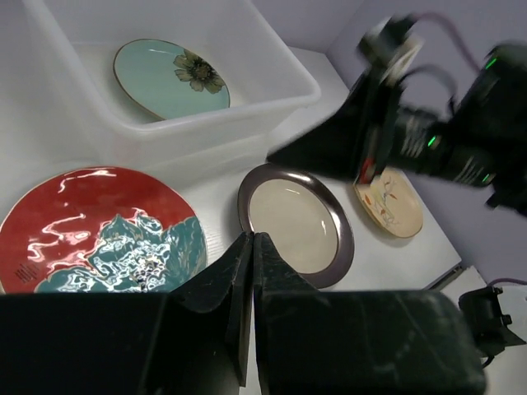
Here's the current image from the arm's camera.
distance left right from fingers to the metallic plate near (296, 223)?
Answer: 58 millimetres right
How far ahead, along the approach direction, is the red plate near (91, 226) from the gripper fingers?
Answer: 129 millimetres
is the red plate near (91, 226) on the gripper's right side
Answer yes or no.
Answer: No
